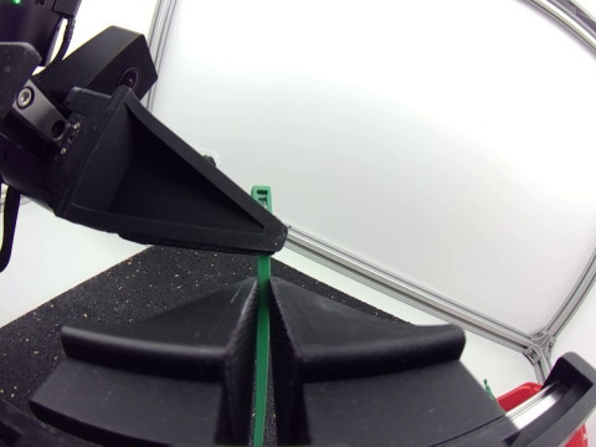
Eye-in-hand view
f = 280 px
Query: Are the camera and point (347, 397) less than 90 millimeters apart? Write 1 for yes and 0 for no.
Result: 1
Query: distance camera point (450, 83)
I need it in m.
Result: Approximately 0.461 meters.
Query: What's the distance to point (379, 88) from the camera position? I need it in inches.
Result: It's about 20.4 inches away.
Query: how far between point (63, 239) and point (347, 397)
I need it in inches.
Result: Best guess: 23.4 inches.
